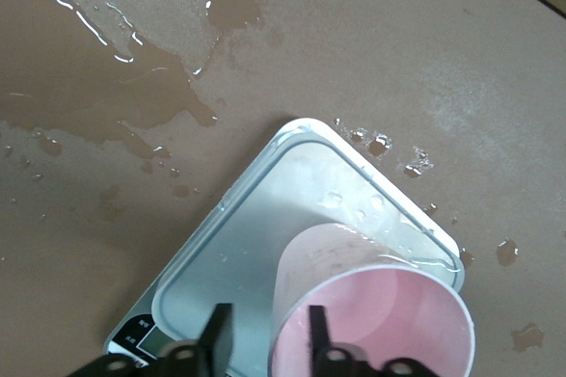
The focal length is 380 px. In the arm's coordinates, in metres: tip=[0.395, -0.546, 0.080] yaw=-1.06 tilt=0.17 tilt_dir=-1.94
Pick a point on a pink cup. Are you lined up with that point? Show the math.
Pink cup: at (387, 321)
Spot straight below the gripper: (269, 340)
Gap right in the image ≈ 0.065 m
Gap up in the image ≈ -0.015 m (measured in the arm's xy plane; from this camera angle, the point appears above the landing spot)
Image right, in the arm's axes = (cos(yaw), sin(yaw)) = (cos(-1.06), sin(-1.06)) = (0.489, -0.872)
Image up, in the arm's axes = (-sin(yaw), cos(yaw)) = (0.872, 0.489)
Move = gap right × image right + gap up × image up = 0.065 × (0.489, -0.872) + (-0.015) × (0.872, 0.489) = (0.019, -0.064) m
Goal = tip + move = (0.395, -0.546) + (0.019, -0.064) = (0.414, -0.610) m
Distance to move = √(0.019² + (-0.064)²) = 0.067 m
Lined up (within 0.02 m)? 0.067 ≥ 0.02, so no
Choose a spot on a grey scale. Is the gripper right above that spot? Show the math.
Grey scale: at (243, 254)
Spot straight below the gripper: (269, 340)
Gap right in the image ≈ -0.011 m
Gap up in the image ≈ 0.022 m
Image right, in the arm's axes = (cos(yaw), sin(yaw)) = (cos(-1.06), sin(-1.06)) = (0.489, -0.872)
Image up, in the arm's axes = (-sin(yaw), cos(yaw)) = (0.872, 0.489)
Move = gap right × image right + gap up × image up = -0.011 × (0.489, -0.872) + 0.022 × (0.872, 0.489) = (0.014, 0.020) m
Goal = tip + move = (0.395, -0.546) + (0.014, 0.020) = (0.409, -0.526) m
Distance to move = √(0.014² + 0.020²) = 0.024 m
Lined up (within 0.02 m)? 0.024 ≥ 0.02, so no
